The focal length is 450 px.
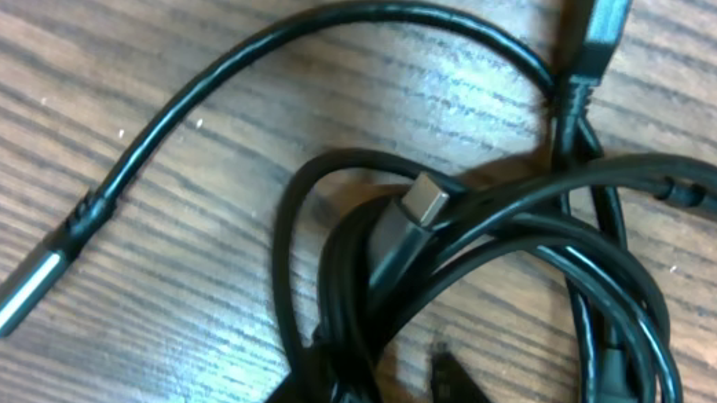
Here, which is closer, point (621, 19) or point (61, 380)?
point (621, 19)

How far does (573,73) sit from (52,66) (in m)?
0.12

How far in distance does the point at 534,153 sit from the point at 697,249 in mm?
57

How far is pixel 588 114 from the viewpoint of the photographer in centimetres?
11.3

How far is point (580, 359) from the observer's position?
0.12 metres

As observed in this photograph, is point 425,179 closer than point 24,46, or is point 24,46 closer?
point 425,179

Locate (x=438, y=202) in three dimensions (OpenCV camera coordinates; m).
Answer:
(0.016, 0.000, 0.087)

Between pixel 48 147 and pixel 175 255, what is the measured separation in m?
0.04

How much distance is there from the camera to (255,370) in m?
0.13

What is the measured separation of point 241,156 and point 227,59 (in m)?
0.02

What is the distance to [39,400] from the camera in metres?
0.13

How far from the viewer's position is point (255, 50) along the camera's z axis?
10.9 centimetres

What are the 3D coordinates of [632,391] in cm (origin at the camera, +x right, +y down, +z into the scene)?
(7.3, 5.0, 11.2)

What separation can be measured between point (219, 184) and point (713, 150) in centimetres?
13.2

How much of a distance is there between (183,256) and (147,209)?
1.5 cm

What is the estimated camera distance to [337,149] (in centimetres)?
11.5

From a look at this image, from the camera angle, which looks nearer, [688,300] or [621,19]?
[621,19]

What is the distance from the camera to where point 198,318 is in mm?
125

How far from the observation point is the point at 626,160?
9.8cm

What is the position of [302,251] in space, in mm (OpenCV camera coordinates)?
(-15, 13, 121)

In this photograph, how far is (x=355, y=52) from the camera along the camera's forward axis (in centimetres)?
11.1
